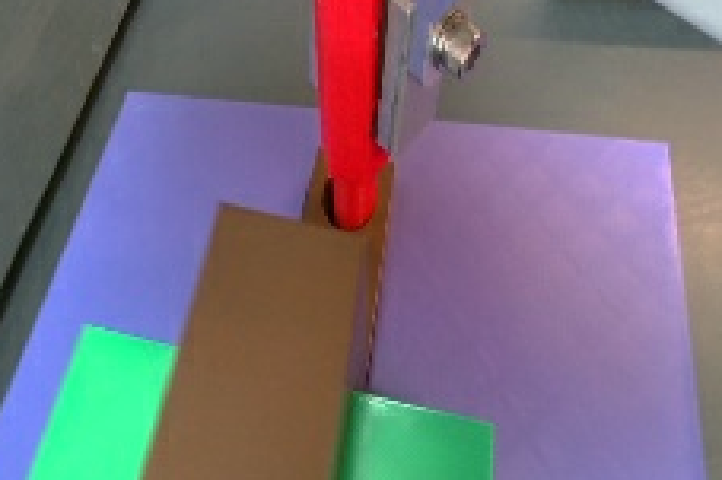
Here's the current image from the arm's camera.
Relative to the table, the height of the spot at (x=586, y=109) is 0.0 cm.
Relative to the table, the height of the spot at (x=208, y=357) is 12.8 cm.
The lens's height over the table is 21.6 cm.
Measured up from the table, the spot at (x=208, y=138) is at 5.4 cm.
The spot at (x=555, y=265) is 5.3 cm above the table.
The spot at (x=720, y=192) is 0.0 cm above the table.
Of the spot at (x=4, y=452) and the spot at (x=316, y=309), the spot at (x=316, y=309) is higher.
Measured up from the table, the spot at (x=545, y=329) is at 5.3 cm.
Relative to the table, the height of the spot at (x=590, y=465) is 5.4 cm.
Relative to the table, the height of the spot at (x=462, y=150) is 5.3 cm.
